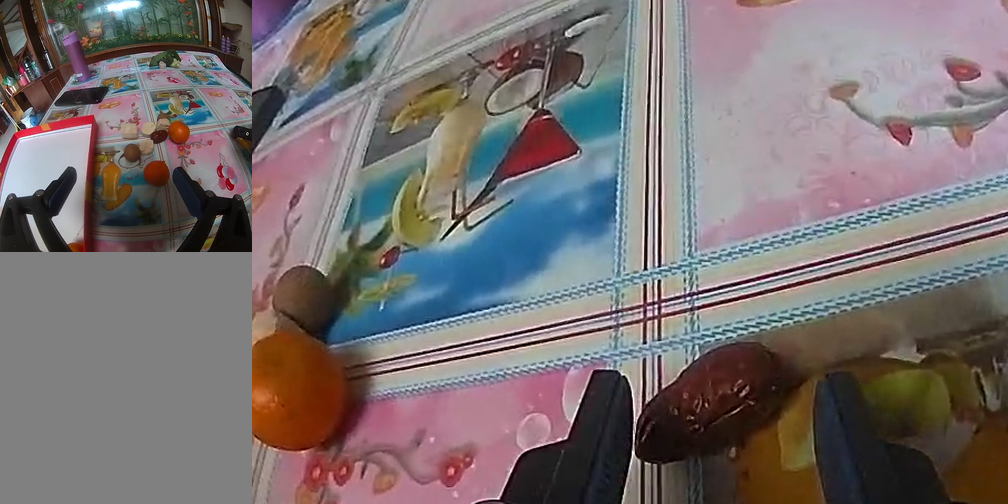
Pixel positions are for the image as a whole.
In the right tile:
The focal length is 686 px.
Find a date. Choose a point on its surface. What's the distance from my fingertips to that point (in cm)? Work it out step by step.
Where the fingertips would meet: pixel (720, 401), depth: about 12.9 cm
Date: pixel (710, 401), depth: about 12.4 cm
Forward = object depth - fingertip depth = 12.4 - 12.9 = -0.5 cm
Right of the fingertips: about -0.2 cm
Down from the fingertips: about -0.1 cm
Straight-line distance = sqrt(forward^2 + right^2 + down^2) = sqrt((-0.5)^2 + (-0.2)^2 + (-0.1)^2) = 0.5 cm
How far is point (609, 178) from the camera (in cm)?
19.0
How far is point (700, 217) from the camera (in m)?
0.169
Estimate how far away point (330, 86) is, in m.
0.316
